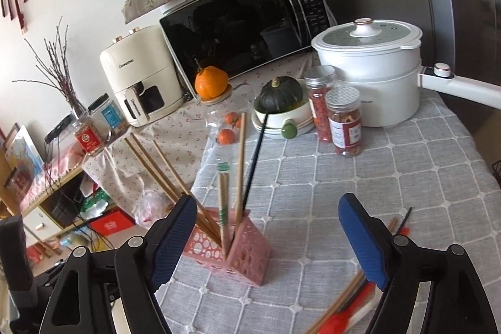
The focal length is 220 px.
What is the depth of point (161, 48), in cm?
57.8
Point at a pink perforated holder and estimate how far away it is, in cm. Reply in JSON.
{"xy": [246, 263], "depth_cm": 23.0}
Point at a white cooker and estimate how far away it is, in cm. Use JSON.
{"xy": [374, 56], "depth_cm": 30.9}
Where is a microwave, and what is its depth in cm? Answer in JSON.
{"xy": [236, 25], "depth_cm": 51.9}
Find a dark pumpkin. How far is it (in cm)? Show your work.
Location: (281, 95)
Edge pixels: (276, 77), (283, 112)
Size in pixels = √((283 - 276)² + (112 - 77)²) = 36 px
Physical size ≈ 7.9 cm
Depth = focal length · physical size / size in pixels = 220 · 7.9 / 36 = 48.3 cm
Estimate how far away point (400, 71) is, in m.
0.32
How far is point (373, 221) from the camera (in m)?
0.08
